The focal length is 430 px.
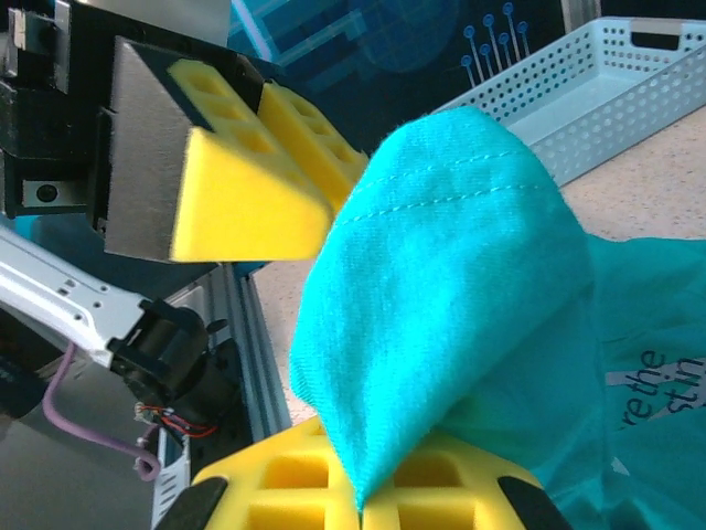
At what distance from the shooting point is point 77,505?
1.593 feet

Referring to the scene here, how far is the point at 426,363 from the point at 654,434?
0.275m

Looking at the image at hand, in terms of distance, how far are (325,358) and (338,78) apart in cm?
68.0

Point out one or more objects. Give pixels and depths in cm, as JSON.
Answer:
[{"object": "inside-out t-shirt", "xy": [441, 277], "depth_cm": 6.6}]

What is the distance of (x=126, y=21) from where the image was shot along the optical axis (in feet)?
0.395

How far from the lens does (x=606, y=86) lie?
63.7 cm

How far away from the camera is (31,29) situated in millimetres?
113

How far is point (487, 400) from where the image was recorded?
74mm

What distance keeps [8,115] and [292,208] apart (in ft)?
0.275

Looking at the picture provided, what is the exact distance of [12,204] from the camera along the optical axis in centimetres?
13.1

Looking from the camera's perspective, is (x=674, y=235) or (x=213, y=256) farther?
(x=674, y=235)

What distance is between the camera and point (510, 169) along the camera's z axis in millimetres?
72

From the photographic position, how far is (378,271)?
0.225ft

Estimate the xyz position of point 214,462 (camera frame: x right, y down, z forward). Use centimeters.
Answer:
(-14.3, 19.7, 43.9)

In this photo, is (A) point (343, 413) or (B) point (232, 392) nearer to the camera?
(A) point (343, 413)

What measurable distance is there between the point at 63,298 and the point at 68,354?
7.6 cm

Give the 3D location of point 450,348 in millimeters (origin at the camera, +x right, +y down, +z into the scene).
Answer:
(14, 11, 63)

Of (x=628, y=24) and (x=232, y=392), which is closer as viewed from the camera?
(x=232, y=392)
